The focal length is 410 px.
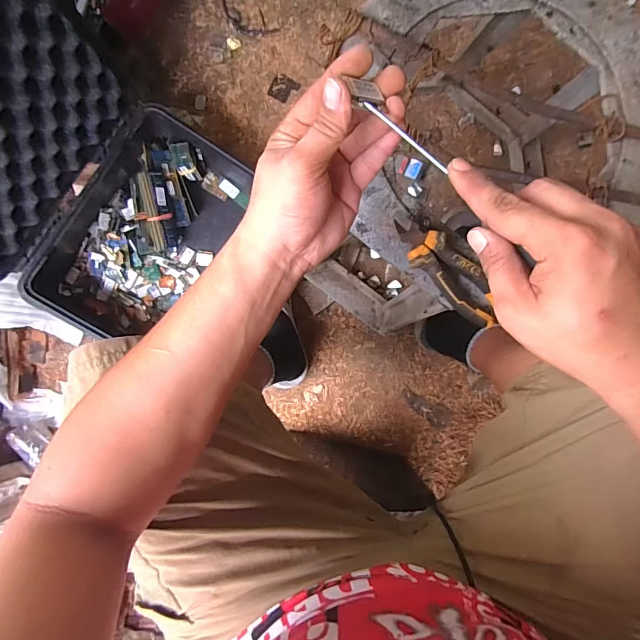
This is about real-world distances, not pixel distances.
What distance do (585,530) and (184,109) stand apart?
863 millimetres

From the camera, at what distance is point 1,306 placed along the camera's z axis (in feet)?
2.146

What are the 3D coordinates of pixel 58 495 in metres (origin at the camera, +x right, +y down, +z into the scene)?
(-0.154, 0.103, 0.251)

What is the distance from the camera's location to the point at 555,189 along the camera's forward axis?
8.76 inches

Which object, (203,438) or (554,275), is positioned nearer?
(554,275)

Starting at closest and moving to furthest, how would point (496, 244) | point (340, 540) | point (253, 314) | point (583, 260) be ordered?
point (583, 260), point (496, 244), point (253, 314), point (340, 540)

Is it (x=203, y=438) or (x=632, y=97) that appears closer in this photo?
(x=203, y=438)

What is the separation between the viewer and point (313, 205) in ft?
0.845

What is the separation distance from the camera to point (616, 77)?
45.6 centimetres

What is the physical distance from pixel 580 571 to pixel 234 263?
0.362 m

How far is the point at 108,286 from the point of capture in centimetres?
72.8

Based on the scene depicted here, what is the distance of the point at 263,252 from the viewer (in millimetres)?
271

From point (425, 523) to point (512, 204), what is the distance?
33.0cm

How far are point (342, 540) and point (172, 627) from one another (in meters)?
0.157

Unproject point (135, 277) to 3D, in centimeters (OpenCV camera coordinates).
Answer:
(-32.7, -7.7, 74.1)

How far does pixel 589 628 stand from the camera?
33.1cm

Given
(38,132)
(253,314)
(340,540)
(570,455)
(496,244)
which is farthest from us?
(38,132)

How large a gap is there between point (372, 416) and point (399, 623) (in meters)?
0.550

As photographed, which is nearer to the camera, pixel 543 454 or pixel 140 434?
pixel 140 434

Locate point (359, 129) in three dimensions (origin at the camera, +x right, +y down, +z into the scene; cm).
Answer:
(2.8, -13.0, 27.8)

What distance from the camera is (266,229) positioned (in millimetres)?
265

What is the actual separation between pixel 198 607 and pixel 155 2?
3.084 ft

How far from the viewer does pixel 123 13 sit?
2.427 ft
